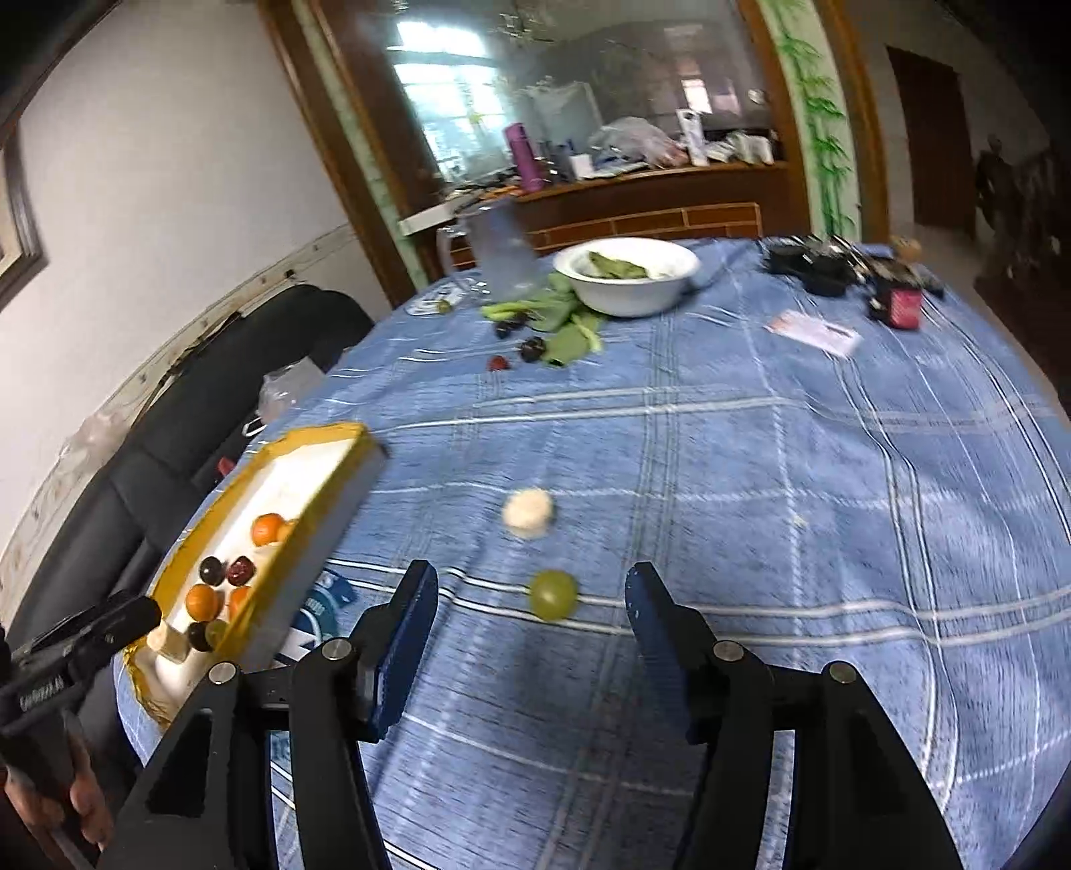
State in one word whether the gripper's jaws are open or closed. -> Open
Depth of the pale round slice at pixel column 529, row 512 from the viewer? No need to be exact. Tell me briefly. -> 23 cm.
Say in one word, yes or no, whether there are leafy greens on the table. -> Yes
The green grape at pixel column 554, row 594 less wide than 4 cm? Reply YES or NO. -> YES.
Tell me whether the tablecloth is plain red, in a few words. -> No, it's blue with stripes.
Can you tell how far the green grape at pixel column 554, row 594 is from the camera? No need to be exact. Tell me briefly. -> Around 19 cm.
